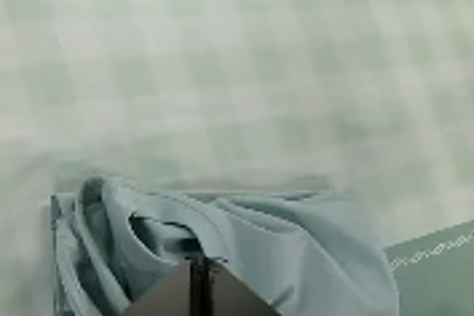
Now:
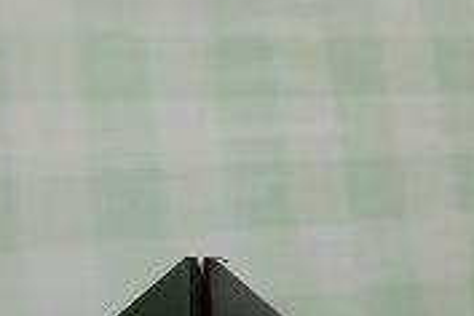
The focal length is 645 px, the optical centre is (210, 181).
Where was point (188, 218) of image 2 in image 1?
out of view
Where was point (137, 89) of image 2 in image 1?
out of view
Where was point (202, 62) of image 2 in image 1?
out of view
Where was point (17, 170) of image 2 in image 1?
out of view
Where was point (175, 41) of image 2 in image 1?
out of view
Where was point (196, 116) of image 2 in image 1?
out of view
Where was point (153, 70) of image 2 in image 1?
out of view
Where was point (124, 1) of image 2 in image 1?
out of view
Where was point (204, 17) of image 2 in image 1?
out of view
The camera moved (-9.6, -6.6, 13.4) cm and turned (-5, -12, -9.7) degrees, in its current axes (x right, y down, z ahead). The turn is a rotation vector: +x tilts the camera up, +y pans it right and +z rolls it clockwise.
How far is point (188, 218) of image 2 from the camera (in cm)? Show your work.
Same point in image 1: out of view, so can't triangulate
Depth ≈ 35.9 cm
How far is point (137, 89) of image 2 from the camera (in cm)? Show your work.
Same point in image 1: out of view, so can't triangulate
Depth ≈ 36.5 cm
